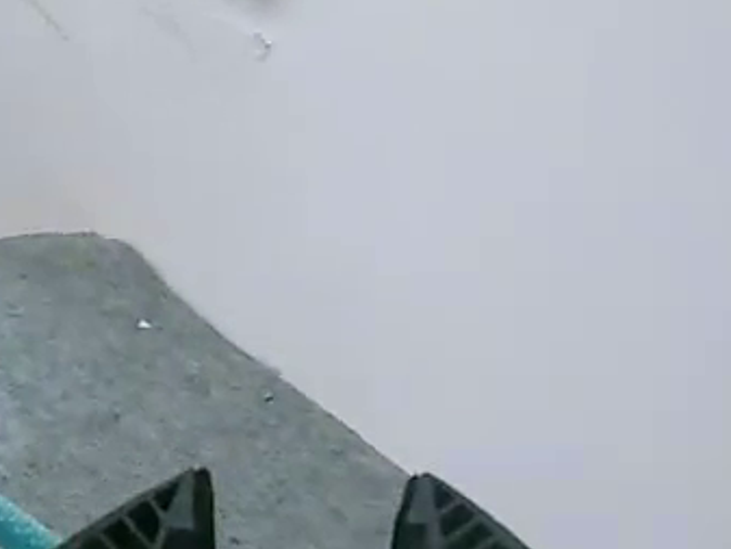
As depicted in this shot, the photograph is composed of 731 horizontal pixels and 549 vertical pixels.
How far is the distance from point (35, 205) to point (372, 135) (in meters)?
0.342

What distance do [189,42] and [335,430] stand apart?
0.866ft

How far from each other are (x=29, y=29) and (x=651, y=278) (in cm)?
50.5

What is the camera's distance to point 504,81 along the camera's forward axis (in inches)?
18.58

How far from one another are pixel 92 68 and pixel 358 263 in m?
0.267

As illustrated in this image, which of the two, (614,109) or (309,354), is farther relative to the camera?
(309,354)

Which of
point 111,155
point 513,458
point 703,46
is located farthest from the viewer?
point 111,155

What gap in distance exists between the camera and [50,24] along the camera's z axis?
70.1 cm

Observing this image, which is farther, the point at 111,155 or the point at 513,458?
the point at 111,155

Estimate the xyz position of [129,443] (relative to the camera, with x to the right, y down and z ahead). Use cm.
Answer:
(-10.9, 7.8, 44.4)

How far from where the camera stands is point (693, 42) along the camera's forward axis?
414 millimetres

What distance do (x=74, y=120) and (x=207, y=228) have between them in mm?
156

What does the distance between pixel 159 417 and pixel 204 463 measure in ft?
0.120

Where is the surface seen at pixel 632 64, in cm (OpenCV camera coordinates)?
(11.3, -8.9, 43.1)

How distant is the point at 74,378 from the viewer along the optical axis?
1.552ft

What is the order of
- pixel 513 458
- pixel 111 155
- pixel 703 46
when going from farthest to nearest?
pixel 111 155 → pixel 513 458 → pixel 703 46

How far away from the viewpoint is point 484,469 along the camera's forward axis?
1.668ft

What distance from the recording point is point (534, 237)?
0.474 meters

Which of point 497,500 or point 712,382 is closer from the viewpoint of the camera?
point 712,382

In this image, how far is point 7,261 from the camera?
21.53 inches

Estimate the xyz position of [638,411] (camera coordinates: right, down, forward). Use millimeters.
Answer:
(123, 62, 452)

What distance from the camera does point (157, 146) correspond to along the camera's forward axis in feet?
2.106

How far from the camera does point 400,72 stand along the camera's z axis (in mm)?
509
